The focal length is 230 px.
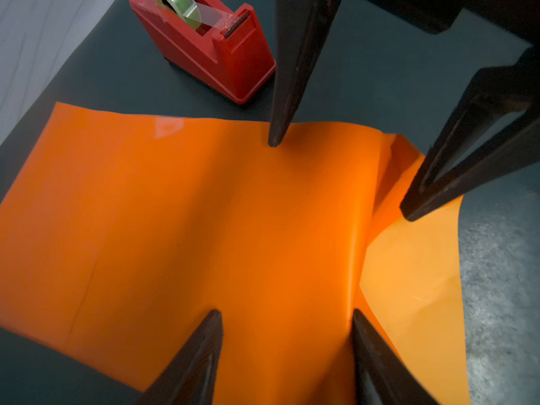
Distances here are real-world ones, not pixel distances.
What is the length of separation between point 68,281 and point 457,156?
21.2cm

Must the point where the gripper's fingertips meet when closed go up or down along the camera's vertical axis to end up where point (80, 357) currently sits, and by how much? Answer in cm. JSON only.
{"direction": "down", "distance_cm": 2.2}

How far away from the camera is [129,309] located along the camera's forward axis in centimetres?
11.7

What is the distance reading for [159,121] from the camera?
0.505 feet

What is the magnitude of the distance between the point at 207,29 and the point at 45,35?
12.02 inches

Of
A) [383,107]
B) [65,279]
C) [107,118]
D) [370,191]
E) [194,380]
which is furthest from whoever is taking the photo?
[383,107]

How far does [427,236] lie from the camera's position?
0.155 m

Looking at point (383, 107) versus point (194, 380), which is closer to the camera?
point (194, 380)

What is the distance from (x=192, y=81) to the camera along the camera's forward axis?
269 millimetres

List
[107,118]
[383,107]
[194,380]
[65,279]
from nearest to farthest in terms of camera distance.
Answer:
[194,380]
[65,279]
[107,118]
[383,107]

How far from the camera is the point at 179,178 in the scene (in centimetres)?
13.8

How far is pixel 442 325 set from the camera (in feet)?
0.447

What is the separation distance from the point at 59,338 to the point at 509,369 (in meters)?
0.245

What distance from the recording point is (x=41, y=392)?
18.2cm

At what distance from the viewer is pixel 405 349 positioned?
0.137 metres

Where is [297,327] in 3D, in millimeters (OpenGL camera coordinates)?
(11, -46, -89)

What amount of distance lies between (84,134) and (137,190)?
6.8 cm

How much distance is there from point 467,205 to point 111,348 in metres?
0.231

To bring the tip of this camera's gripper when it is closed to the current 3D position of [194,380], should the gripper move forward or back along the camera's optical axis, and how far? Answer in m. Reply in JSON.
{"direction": "back", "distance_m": 0.025}

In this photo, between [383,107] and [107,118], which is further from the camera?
[383,107]

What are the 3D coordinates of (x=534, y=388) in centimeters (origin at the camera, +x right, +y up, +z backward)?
(14.6, -9.6, -11.7)

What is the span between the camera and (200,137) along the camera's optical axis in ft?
0.468

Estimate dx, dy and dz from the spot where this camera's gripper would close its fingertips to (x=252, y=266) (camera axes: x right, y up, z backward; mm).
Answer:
(-14, 22, -7)

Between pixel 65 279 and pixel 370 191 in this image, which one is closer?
pixel 370 191

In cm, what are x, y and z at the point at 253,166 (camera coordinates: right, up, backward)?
(-0.8, 1.8, -12.3)

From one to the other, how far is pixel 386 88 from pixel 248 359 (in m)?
0.230

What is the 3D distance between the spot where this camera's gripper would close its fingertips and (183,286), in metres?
0.051
